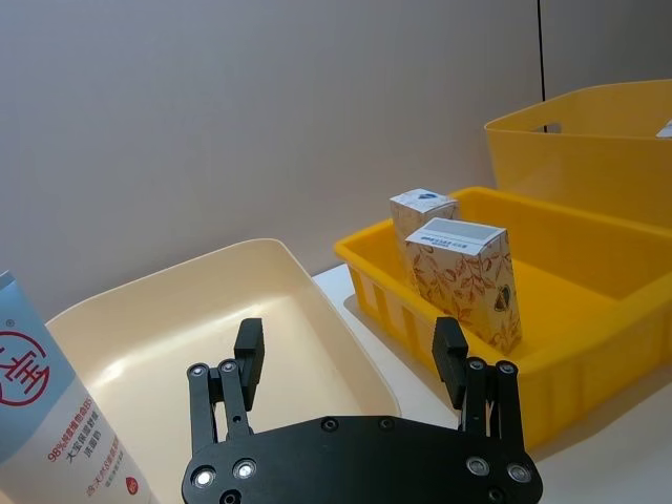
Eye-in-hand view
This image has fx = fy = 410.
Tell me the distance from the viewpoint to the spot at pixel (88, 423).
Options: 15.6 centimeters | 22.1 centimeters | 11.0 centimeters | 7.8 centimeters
22.1 centimeters
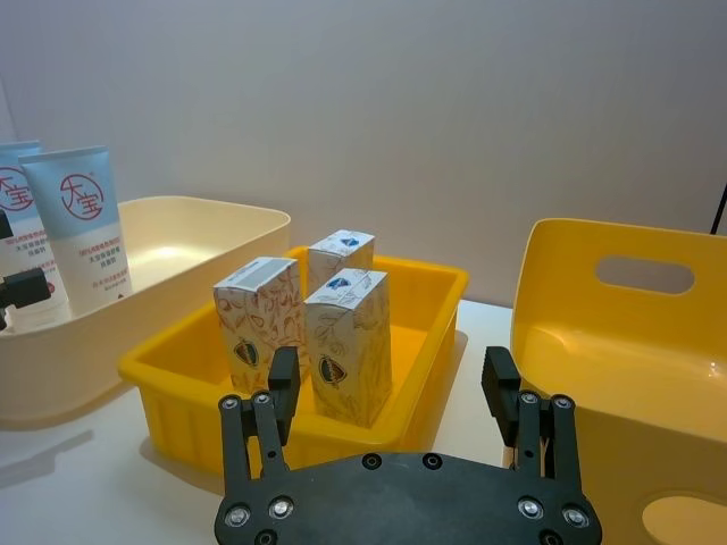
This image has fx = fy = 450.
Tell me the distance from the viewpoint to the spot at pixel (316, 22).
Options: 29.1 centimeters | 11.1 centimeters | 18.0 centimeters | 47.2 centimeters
47.2 centimeters
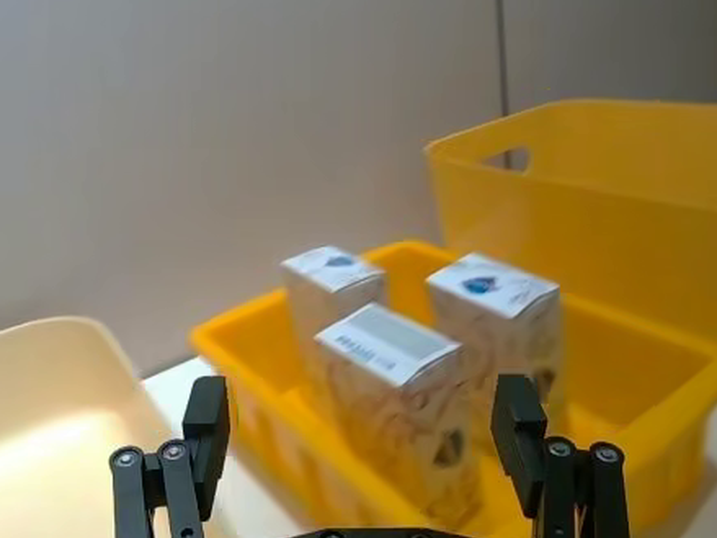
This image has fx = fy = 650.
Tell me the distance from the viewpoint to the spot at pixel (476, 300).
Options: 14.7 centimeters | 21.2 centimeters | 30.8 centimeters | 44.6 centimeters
30.8 centimeters
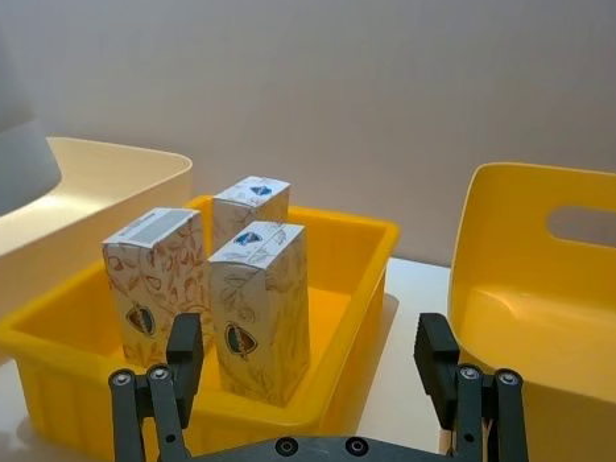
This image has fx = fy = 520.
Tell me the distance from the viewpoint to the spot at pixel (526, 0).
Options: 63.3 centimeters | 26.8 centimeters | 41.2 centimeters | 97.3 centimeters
41.2 centimeters
